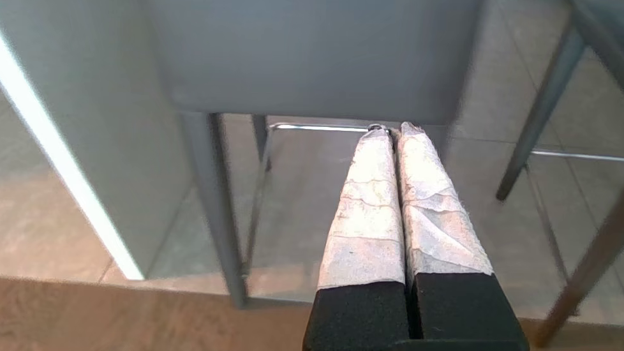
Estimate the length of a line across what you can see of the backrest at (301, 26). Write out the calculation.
Real span: about 33.5 cm
Opposite edges: (154, 26), (476, 26)
Apparent span = 476 - 154 = 322 px
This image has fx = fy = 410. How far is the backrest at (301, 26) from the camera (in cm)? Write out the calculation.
Distance = focal length * real span / apparent span = 410 * 33.5 / 322 = 42.7 cm
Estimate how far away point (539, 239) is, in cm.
104.1
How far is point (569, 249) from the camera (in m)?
1.026
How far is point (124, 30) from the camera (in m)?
0.756
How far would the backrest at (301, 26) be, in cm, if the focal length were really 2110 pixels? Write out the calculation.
Distance = focal length * real span / apparent span = 2110 * 33.5 / 322 = 219.5 cm
